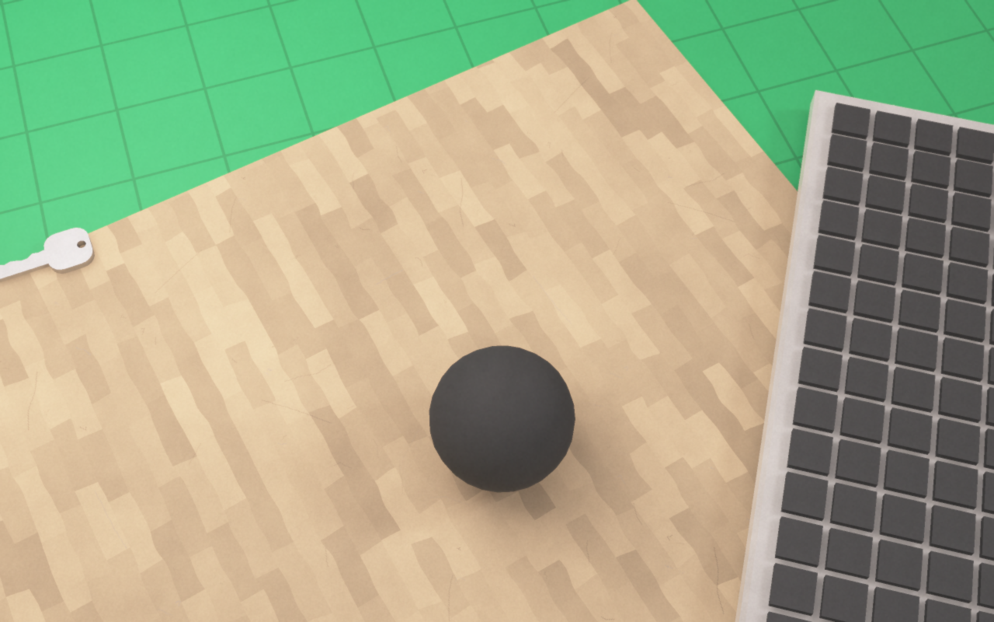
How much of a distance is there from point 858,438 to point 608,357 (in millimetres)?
107

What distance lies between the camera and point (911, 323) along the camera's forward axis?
1.694 ft

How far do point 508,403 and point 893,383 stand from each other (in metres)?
0.167

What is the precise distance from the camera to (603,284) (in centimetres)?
54.3

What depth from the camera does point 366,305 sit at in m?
0.535

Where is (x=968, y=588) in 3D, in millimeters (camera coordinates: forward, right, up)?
(460, 176, -103)

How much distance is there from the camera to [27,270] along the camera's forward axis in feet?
1.763

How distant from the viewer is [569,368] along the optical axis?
52.2 centimetres

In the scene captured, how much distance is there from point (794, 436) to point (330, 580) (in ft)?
0.626

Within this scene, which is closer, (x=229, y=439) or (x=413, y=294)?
(x=229, y=439)

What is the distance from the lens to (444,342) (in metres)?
0.527

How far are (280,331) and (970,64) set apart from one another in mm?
363

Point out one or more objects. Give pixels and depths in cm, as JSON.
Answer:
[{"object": "ball", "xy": [502, 418], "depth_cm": 45.0}]

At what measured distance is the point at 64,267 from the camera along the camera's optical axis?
53.8 centimetres

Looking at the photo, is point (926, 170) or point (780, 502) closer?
point (780, 502)

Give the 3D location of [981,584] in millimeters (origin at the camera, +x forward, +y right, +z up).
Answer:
(461, 181, -102)

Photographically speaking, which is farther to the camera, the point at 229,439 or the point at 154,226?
the point at 154,226

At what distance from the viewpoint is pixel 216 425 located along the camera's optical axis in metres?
0.506
